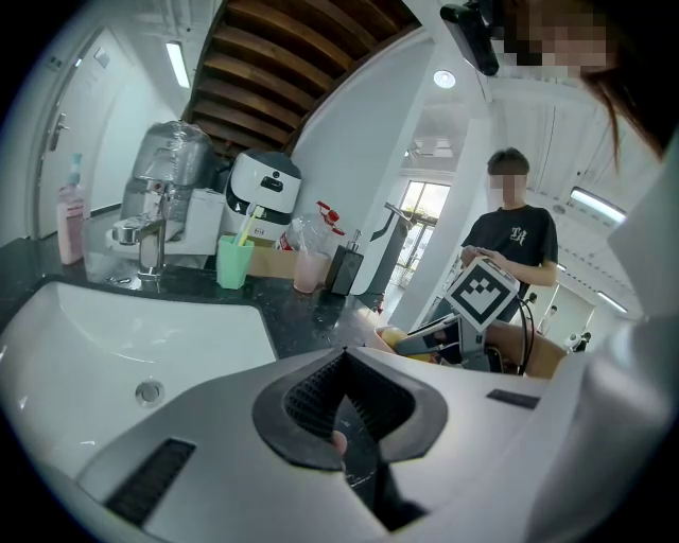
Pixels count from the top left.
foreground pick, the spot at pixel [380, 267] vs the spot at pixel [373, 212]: The spot at pixel [373, 212].
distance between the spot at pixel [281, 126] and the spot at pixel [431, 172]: 524.1 centimeters.
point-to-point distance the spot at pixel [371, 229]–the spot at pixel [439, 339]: 71.5 centimeters.
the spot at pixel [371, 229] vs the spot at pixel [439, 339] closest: The spot at pixel [439, 339].
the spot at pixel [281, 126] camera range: 144.5 centimeters.
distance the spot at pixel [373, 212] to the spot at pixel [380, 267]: 69.4 centimeters.
